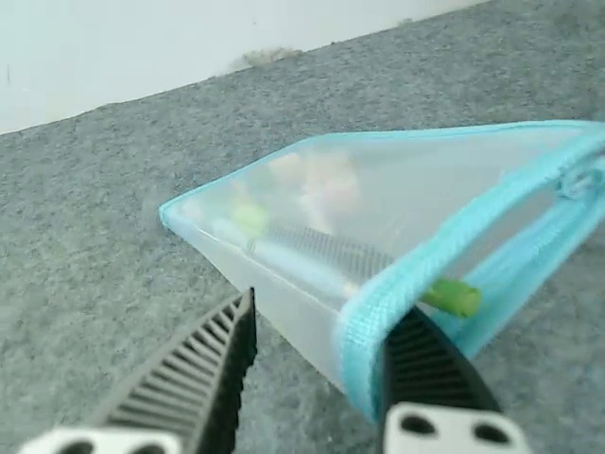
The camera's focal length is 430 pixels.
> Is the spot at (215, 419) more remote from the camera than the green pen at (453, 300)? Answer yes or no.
No.
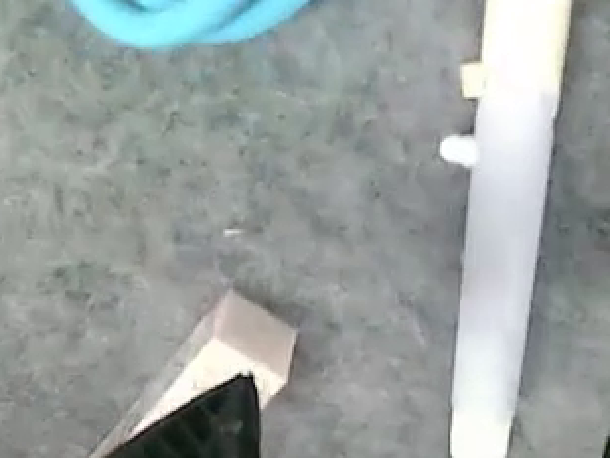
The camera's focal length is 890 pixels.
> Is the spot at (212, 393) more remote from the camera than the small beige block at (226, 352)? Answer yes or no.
No.
